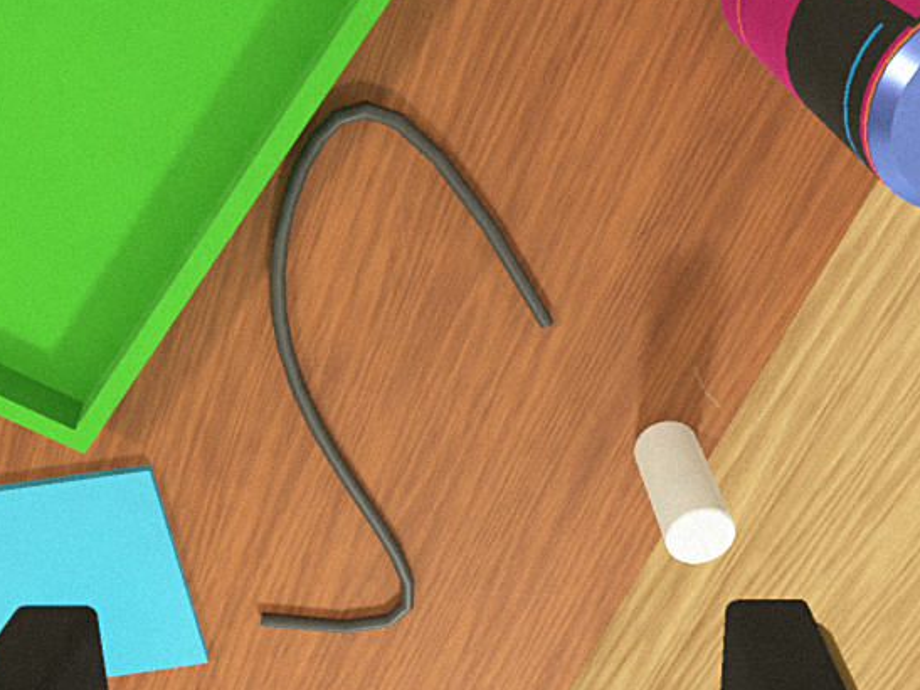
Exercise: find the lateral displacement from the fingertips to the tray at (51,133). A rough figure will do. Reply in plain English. Should be 5 inches left.
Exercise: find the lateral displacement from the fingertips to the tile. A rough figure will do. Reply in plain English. Should be 7 inches left.
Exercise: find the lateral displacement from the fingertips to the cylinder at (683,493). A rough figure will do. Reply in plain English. Should be 3 inches right.
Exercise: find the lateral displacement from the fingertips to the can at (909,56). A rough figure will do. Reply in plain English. Should be 4 inches right.
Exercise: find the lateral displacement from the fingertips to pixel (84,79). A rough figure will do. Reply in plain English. Should be 5 inches left.
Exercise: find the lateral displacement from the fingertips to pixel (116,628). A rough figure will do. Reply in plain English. Should be 6 inches left.
